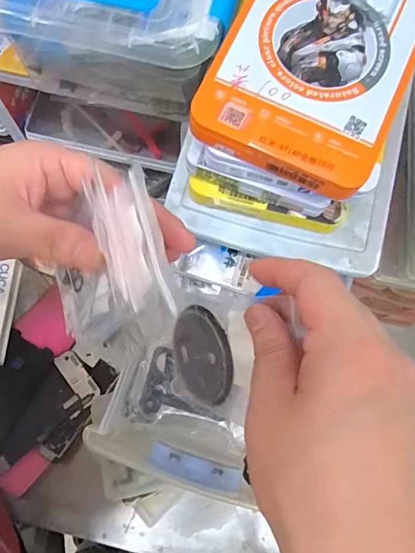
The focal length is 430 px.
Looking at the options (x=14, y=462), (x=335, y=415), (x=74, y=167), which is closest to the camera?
(x=335, y=415)

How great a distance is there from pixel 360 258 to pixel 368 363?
0.151 meters

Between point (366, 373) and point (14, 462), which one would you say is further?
point (14, 462)

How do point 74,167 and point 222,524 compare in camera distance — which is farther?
point 222,524

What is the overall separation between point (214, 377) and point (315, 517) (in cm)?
10.9

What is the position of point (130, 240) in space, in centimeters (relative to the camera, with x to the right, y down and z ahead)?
(-3.5, -1.6, 19.4)

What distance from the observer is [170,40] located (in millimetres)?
285

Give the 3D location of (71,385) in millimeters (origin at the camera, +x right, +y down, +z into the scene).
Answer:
(-154, 124, 475)

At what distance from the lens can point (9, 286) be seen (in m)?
0.471

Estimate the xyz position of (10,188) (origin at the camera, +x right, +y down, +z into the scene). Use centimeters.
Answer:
(-10.5, -4.7, 22.4)

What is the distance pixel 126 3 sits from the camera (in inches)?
11.12

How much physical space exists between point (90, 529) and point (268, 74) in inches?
18.80

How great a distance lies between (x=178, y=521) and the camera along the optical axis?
0.474 meters

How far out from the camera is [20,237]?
21.9 centimetres

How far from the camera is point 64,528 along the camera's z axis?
18.10 inches

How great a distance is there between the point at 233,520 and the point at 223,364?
0.325 metres

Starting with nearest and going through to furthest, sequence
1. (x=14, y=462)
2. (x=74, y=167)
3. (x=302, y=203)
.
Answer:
(x=74, y=167) → (x=302, y=203) → (x=14, y=462)

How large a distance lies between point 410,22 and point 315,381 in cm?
21.5

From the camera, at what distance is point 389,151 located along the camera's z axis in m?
0.315

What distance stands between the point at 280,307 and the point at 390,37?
16.6cm

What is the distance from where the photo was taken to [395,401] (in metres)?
0.150

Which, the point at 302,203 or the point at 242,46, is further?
the point at 302,203

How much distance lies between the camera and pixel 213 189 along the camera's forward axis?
0.927 ft
